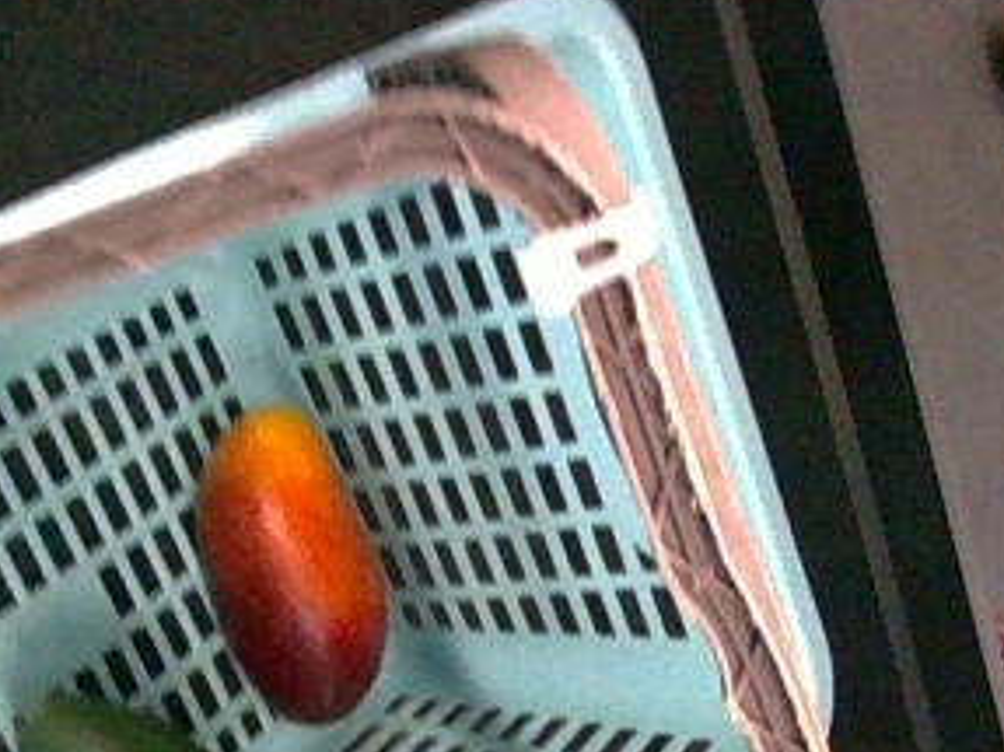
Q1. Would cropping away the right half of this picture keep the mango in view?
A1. yes

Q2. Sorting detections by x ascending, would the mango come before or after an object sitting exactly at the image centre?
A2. before

